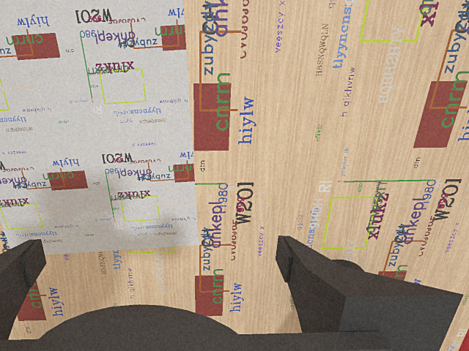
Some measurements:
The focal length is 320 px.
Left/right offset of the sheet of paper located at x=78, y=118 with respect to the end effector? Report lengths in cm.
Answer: Left by 9.1 centimetres.
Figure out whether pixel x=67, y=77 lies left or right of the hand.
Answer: Left.
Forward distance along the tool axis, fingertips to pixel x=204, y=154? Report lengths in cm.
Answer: Approximately 19.3 centimetres.
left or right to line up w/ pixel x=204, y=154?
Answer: Right.
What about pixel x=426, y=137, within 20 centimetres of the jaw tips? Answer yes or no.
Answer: No.
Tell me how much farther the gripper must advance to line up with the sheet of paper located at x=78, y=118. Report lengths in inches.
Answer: Approximately 7.6 inches.
